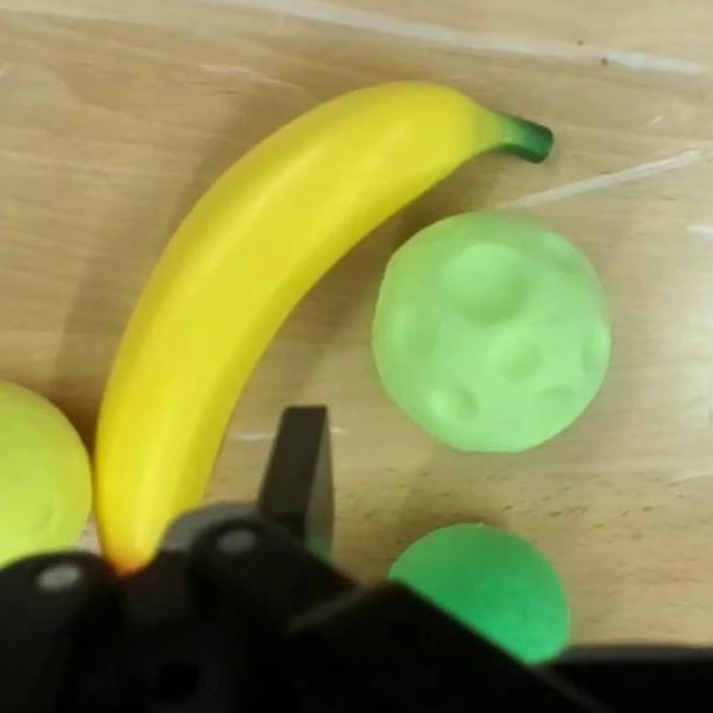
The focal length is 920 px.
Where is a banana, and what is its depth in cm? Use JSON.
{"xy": [350, 162], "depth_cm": 23.3}
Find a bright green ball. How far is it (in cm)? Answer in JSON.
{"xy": [493, 341], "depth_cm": 24.1}
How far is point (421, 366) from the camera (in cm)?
24.6
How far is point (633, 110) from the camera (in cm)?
26.8
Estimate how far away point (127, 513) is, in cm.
25.6
